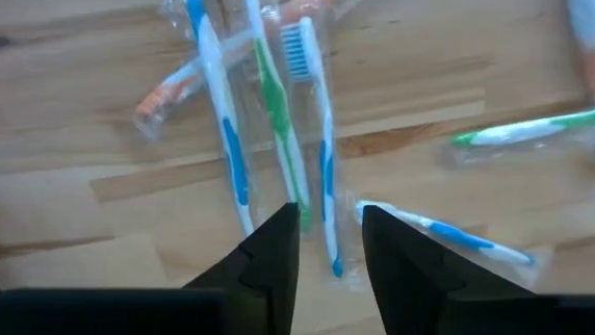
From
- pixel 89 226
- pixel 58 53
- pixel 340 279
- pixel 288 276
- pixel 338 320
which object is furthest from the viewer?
pixel 338 320

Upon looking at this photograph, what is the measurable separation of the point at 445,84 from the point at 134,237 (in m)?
0.219

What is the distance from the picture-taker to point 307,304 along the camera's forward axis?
0.275m

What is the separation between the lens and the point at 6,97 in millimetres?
167

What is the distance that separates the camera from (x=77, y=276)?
0.225 metres

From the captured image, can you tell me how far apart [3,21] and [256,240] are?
169 millimetres

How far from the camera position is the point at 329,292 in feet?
0.893

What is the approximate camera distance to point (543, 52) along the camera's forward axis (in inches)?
8.08

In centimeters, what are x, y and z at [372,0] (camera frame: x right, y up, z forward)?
(4.0, 8.8, 17.5)

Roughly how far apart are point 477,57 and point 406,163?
0.253 feet

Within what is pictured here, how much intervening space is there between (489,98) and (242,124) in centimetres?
15.7

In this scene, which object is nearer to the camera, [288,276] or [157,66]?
[288,276]

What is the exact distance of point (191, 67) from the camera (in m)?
0.175

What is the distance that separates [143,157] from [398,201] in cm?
17.1

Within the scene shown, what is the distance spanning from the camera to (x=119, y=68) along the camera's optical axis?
170 mm

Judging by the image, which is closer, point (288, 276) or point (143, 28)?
point (288, 276)

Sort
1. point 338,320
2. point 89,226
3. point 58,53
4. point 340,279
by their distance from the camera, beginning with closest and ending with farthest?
point 58,53 → point 89,226 → point 340,279 → point 338,320

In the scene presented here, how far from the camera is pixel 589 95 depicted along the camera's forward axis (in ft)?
0.737

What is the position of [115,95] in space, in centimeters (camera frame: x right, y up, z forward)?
(-9.5, 3.8, 17.6)

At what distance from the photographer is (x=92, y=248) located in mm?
217

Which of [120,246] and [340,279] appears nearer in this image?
[120,246]

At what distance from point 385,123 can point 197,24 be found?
122 mm

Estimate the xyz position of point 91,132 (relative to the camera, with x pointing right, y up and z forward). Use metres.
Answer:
(-0.113, 0.019, 0.183)
